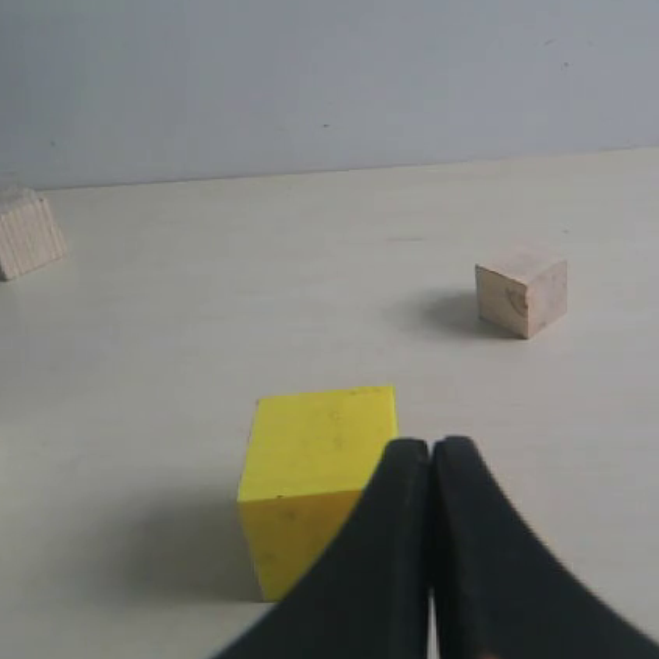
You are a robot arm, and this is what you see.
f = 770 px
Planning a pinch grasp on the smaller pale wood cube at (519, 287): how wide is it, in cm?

roughly 5.4 cm

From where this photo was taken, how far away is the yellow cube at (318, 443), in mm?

Its depth is about 311 mm.

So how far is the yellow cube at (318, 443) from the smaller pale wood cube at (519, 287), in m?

That's roughly 0.173 m.

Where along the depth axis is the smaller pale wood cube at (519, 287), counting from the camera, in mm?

I'd say 439 mm.

